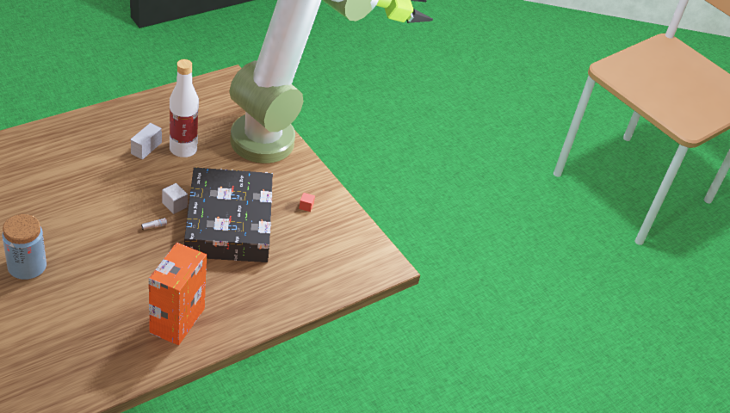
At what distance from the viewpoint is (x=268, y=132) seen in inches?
87.44

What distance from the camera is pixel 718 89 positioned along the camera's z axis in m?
3.250

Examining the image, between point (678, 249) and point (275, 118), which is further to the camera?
point (678, 249)

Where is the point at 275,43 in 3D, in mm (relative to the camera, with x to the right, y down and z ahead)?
(-185, -336, 2099)

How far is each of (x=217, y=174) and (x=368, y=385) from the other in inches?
37.12

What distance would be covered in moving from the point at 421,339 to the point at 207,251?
109.6 centimetres

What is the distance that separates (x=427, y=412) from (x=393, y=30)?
1795mm

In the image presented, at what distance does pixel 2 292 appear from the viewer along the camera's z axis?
6.230 feet

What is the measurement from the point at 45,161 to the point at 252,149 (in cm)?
43.9

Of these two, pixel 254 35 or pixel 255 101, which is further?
pixel 254 35

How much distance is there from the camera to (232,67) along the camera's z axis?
2.476 metres

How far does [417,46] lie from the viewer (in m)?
3.997

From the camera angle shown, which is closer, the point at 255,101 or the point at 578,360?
the point at 255,101

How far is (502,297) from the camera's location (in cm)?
311.4

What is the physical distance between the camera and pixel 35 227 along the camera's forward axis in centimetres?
187.4

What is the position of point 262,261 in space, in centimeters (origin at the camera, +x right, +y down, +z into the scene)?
(-20.4, 10.9, 203.7)

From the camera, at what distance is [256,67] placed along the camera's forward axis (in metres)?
2.152
